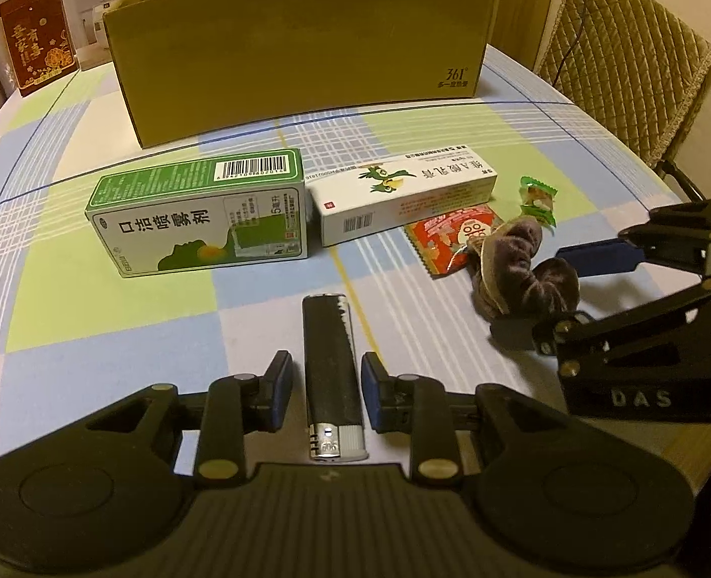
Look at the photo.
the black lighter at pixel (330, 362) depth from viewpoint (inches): 6.3
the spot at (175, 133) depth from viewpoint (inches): 10.8
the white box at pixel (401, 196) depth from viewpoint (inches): 8.4
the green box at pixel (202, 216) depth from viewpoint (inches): 6.8
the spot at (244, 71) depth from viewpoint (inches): 10.0
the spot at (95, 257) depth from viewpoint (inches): 8.0
